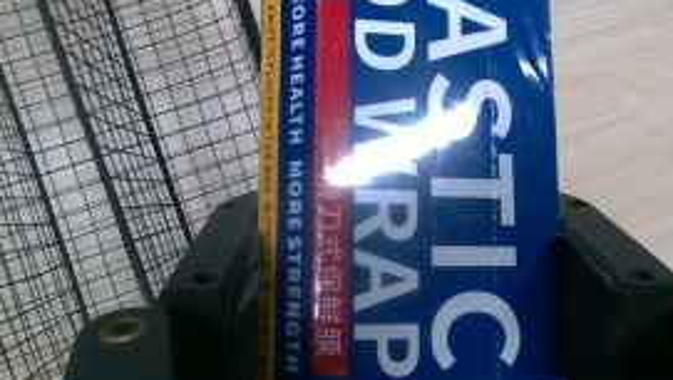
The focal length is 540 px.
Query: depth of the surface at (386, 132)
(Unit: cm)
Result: 7.8
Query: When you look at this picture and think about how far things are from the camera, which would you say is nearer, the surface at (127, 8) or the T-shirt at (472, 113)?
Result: Not visible.
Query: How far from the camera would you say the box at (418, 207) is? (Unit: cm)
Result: 7.7
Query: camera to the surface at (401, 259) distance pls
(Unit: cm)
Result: 7.5
